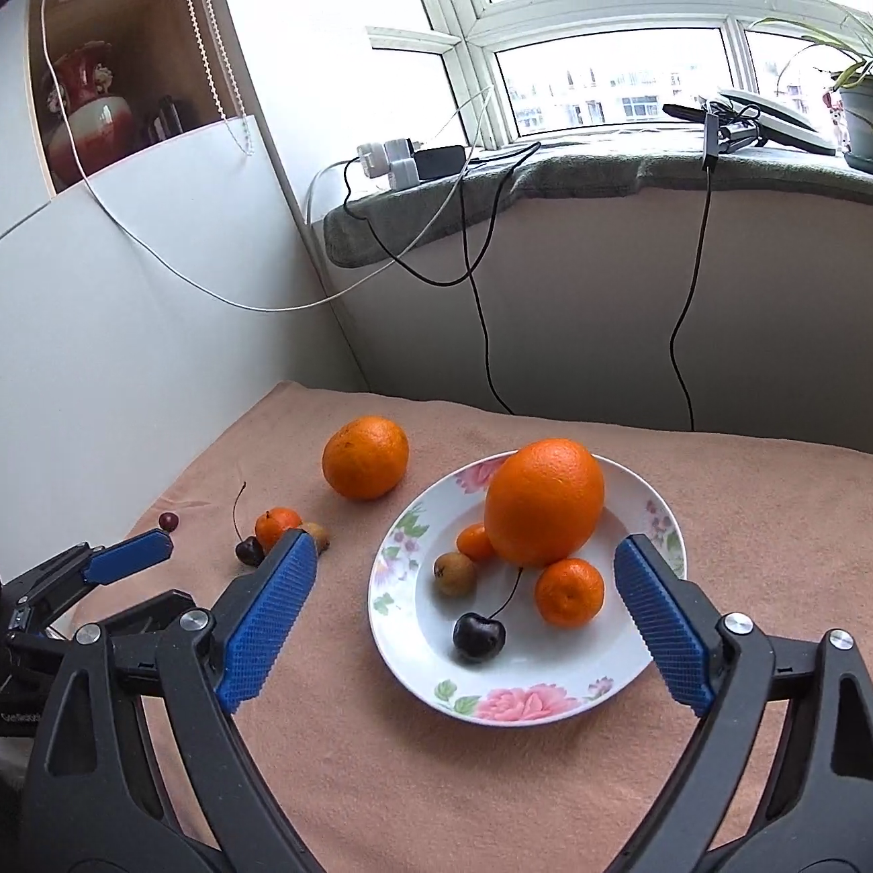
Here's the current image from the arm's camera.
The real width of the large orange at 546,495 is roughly 0.064 m.
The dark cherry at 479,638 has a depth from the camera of 0.192 m.
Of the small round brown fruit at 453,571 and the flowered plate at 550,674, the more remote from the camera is the small round brown fruit.
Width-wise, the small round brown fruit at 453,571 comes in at 0.025 m.
